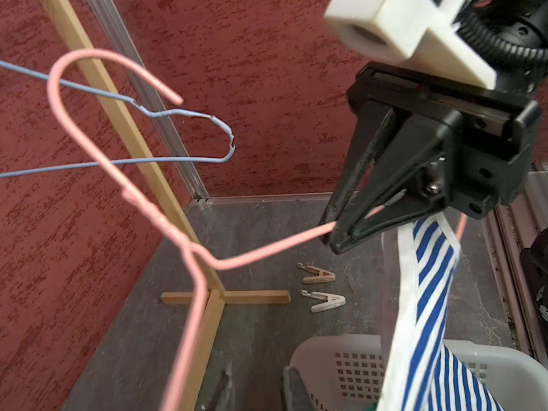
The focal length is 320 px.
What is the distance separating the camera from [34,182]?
1.752 ft

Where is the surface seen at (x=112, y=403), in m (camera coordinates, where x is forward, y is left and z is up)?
(0.537, 0.278, -0.317)

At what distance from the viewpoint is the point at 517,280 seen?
0.504 m

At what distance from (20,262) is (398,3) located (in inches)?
24.80

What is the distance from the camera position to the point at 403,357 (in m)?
0.158

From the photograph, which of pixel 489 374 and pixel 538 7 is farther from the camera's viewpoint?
pixel 489 374

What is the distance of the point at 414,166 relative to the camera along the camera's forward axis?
6.77 inches

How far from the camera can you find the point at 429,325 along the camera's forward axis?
178 millimetres

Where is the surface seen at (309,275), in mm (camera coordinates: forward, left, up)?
(617, -66, -126)

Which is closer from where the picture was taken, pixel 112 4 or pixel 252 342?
pixel 252 342

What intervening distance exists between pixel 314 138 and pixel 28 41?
0.574 meters

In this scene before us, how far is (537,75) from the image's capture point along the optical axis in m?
0.185

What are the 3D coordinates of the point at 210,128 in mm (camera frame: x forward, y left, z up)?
(813, 163, 185)

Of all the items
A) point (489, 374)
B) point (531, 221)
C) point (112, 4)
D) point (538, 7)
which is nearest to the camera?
point (538, 7)

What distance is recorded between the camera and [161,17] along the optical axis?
660 mm

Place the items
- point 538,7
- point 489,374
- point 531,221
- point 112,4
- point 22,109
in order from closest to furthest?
point 538,7 < point 489,374 < point 22,109 < point 531,221 < point 112,4

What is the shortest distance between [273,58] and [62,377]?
704 mm

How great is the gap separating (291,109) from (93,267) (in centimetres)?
52.3

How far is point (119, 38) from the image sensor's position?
2.272ft

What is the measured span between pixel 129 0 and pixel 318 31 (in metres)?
0.401

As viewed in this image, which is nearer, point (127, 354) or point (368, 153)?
point (368, 153)

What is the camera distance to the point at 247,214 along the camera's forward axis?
802 millimetres

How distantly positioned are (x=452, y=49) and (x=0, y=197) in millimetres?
617
